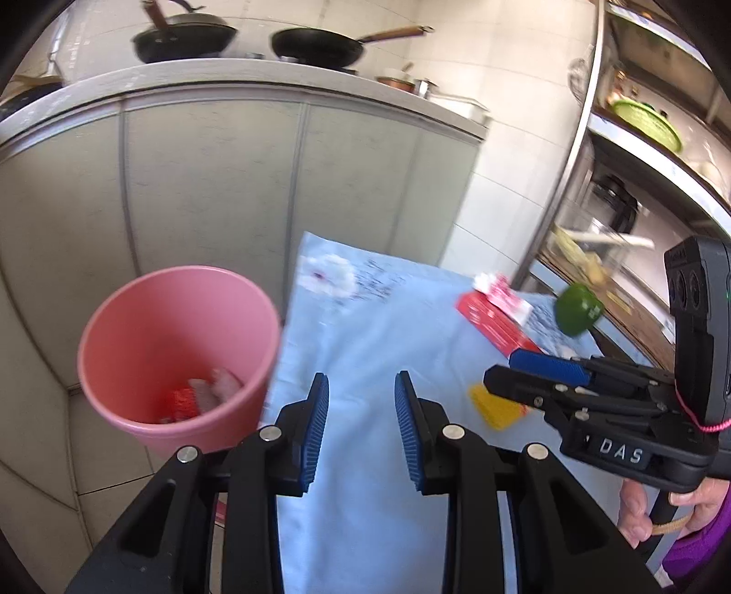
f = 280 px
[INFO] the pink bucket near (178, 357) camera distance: 35.0 cm
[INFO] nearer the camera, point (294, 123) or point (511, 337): point (511, 337)
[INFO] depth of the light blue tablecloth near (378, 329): 31.1 cm
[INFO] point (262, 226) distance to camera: 63.9 cm
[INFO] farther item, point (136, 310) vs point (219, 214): point (219, 214)
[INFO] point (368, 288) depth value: 36.3 cm
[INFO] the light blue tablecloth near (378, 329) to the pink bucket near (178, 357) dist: 29.7 cm
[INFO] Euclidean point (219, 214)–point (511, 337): 60.7 cm
